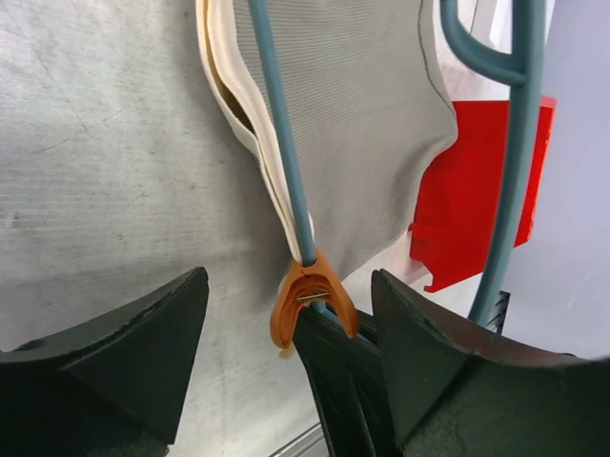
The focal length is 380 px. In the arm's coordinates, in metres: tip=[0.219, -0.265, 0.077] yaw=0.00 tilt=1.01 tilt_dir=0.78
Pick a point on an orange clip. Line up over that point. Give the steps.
Orange clip: pixel (315, 283)
Where the gripper would land: (203, 246)
Offset right in the picture ~ 0.014 m
Offset up in the picture ~ -0.007 m
Picture right, in the arm's axes = (cos(yaw), sin(yaw)) = (cos(0.00), sin(0.00)) = (1.000, 0.000)
Picture up, in the arm's axes = (-sin(yaw), cos(yaw)) = (0.000, 1.000)
Move = offset right * picture right + offset up * picture up = 0.014 * (1.000, 0.000) + (-0.007) * (0.000, 1.000) = (0.014, -0.007) m
Target = tip + move = (0.219, -0.265) + (0.014, -0.007) = (0.233, -0.272) m
Distance to move = sqrt(0.014**2 + (-0.007)**2) = 0.016 m
Lined up before the move (within 0.02 m)? 0.016 < 0.02, so yes
